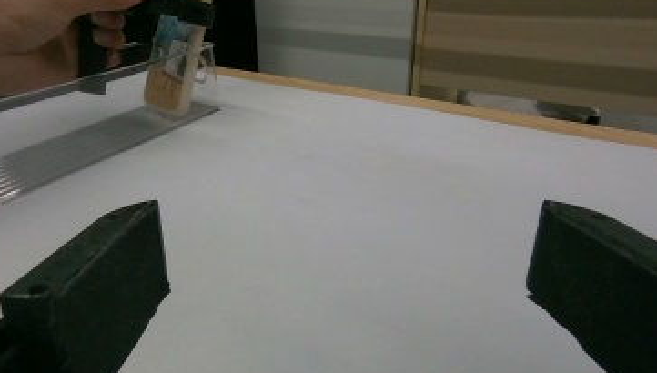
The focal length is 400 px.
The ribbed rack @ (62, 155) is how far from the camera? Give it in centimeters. 34.1
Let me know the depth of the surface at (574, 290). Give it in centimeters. 8.1
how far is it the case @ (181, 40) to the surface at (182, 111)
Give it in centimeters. 7.2
